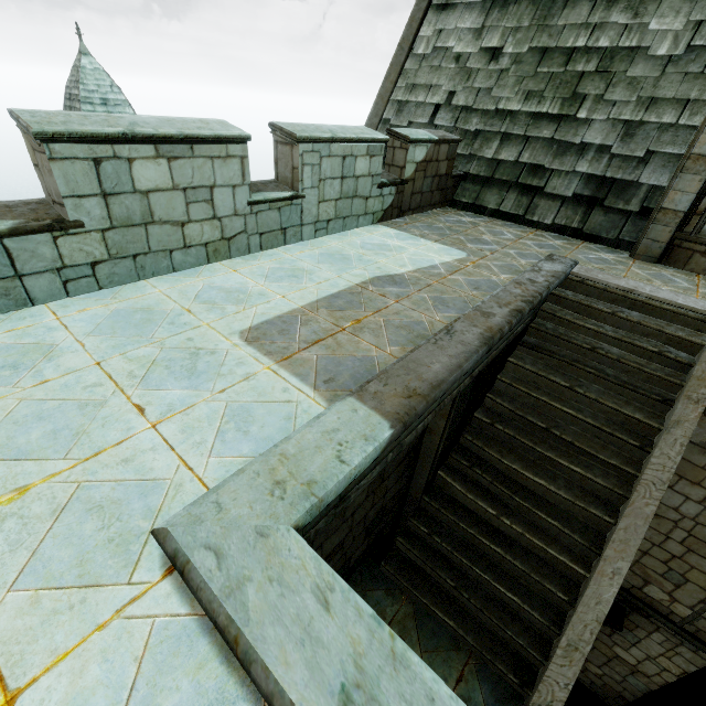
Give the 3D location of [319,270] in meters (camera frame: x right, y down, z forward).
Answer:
(-0.51, -1.25, 5.37)

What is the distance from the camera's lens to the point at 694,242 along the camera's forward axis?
674 centimetres

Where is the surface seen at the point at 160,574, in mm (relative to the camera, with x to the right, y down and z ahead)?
(-1009, 1160, 1851)

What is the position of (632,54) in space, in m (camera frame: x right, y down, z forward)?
(6.41, -6.84, 8.09)

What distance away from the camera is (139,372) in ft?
10.3

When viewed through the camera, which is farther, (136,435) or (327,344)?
(327,344)

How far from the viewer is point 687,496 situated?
6480 mm

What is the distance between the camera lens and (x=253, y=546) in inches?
75.5

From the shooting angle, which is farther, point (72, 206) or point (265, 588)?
point (72, 206)

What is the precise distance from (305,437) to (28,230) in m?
3.57

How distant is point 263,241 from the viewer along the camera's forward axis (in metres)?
5.75

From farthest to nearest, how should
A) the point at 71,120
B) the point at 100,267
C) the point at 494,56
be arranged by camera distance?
1. the point at 494,56
2. the point at 100,267
3. the point at 71,120

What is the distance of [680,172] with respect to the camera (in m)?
6.46

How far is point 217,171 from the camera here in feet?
15.5

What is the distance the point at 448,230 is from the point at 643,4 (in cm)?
689

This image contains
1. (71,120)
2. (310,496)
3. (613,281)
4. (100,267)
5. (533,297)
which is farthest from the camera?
(613,281)

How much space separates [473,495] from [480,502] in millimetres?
125

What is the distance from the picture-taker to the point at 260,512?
82.0 inches

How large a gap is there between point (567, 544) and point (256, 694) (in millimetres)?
4935

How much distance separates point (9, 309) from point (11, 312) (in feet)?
0.13

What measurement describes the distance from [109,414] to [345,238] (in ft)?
16.9

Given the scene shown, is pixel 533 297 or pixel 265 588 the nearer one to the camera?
pixel 265 588

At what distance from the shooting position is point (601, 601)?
4.34 meters
